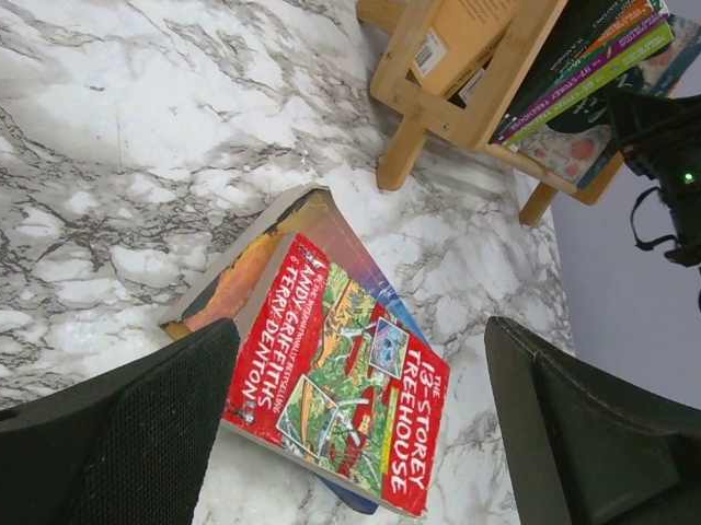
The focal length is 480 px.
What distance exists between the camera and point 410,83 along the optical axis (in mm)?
447

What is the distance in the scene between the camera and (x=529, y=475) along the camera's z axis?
4.20 inches

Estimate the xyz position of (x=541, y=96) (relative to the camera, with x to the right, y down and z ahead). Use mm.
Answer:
(173, -150, 417)

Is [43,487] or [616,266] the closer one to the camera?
[43,487]

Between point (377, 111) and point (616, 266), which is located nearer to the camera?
point (377, 111)

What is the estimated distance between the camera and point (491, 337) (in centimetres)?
14.2

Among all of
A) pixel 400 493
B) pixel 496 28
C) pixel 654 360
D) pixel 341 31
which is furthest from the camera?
pixel 654 360

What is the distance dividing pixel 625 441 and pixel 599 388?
2.1 centimetres

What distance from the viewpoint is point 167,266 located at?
299 mm

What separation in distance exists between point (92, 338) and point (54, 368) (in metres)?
0.022

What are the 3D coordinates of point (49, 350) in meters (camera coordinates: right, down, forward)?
(-0.150, 0.044, 0.246)

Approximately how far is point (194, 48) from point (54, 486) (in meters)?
0.341

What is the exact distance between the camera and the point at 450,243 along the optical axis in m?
0.553

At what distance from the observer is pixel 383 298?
38.8 cm

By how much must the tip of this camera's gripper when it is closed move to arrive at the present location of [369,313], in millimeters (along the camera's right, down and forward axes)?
(12, 18, 207)

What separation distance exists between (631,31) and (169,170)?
422mm

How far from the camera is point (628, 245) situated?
2.561ft

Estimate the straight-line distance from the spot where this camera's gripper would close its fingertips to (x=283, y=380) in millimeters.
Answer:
156

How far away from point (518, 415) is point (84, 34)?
0.317 m

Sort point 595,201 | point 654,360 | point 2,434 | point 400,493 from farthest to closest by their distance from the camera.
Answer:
1. point 654,360
2. point 595,201
3. point 400,493
4. point 2,434

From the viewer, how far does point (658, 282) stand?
2.442 ft

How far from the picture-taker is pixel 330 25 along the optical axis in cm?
46.7

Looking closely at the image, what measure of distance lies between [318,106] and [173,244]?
197 mm

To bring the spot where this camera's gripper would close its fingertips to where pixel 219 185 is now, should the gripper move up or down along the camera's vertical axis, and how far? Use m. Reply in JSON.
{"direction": "up", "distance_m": 0.074}

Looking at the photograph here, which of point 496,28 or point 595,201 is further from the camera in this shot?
point 595,201

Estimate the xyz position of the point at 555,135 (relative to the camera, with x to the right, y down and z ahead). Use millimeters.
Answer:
(243, -151, 546)

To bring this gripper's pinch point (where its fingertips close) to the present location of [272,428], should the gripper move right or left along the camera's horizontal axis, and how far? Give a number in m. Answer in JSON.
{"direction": "left", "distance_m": 0.048}
